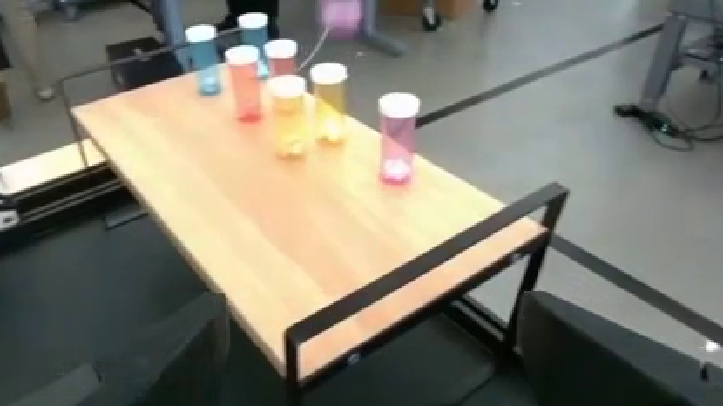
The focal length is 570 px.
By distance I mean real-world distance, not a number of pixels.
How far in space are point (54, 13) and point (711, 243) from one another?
418.4 centimetres

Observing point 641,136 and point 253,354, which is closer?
point 253,354

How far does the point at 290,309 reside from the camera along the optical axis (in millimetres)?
315

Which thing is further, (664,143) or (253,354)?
(664,143)

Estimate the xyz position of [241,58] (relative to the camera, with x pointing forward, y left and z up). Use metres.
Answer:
(0.474, 0.103, 0.123)

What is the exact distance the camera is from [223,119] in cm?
50.7

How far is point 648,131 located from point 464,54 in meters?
1.129

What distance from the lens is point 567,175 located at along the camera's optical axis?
2307 mm

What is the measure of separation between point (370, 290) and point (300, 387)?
60 millimetres

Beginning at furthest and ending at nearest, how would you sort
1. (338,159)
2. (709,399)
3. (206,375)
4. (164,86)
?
(164,86)
(338,159)
(206,375)
(709,399)

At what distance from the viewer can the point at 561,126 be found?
2631 millimetres

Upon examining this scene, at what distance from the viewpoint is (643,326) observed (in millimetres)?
1652

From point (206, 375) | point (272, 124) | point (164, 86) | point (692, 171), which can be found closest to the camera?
point (206, 375)

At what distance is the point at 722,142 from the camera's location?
2516 mm

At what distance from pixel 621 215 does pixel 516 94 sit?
101.8 centimetres

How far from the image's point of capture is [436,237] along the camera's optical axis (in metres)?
0.369

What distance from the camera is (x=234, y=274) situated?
0.338 meters

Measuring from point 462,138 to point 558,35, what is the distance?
1.460 m

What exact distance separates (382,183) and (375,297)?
15.4 cm

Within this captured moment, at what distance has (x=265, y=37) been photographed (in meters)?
0.553

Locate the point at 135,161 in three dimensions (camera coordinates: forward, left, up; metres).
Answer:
(0.447, 0.186, 0.034)

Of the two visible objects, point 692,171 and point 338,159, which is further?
point 692,171

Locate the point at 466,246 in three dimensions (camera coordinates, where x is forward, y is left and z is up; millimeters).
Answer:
(310, -56, -24)
